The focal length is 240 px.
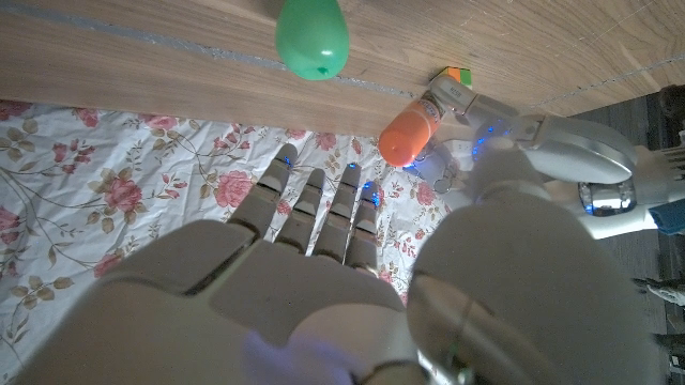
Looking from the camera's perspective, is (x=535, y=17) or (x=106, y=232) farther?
(x=106, y=232)

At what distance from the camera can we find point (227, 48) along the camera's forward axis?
0.999ft

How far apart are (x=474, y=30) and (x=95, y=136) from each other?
0.65 metres

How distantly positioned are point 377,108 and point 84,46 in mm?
450

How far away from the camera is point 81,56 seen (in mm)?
298

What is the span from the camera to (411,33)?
303mm

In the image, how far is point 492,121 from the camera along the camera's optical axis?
0.523 feet

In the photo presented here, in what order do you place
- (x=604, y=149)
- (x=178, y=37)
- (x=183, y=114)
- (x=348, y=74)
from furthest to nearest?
(x=183, y=114) → (x=348, y=74) → (x=178, y=37) → (x=604, y=149)

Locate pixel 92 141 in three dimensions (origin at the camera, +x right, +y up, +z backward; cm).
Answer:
(-46.8, 10.2, -44.2)

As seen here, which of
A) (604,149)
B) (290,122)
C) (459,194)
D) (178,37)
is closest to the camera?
(604,149)

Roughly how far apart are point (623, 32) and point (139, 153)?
822 millimetres

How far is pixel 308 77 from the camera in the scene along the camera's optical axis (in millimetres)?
245

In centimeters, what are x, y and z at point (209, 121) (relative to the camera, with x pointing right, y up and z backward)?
(-30.5, 16.4, -53.3)

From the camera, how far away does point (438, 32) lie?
30.5cm

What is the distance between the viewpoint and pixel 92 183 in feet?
1.44

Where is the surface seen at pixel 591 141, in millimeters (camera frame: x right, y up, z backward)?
(143, 32, -140)

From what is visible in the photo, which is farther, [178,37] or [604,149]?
[178,37]

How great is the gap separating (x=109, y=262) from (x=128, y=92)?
288mm

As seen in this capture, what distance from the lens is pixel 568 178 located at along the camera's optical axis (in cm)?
15.8

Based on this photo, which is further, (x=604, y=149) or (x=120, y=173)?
(x=120, y=173)

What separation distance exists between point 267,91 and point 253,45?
12.1 centimetres

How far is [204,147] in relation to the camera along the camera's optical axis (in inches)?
20.89

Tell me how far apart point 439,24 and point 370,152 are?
448mm
